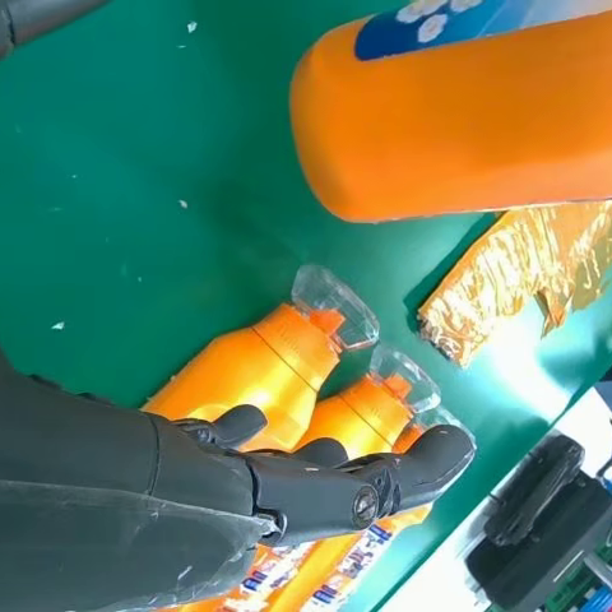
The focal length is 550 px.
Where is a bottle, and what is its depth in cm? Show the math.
Pixel: (264, 366)
Edge pixels: (231, 333), (310, 417)
Size in pixels = √((310 - 231)² + (417 - 333)²) = 115 px
Actual size ≈ 6.9 cm
Distance from the camera = focal length × actual size / size in pixels = 550 × 6.9 / 115 = 33.0 cm
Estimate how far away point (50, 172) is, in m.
0.24
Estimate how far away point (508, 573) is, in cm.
86.8
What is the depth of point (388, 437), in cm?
40.6
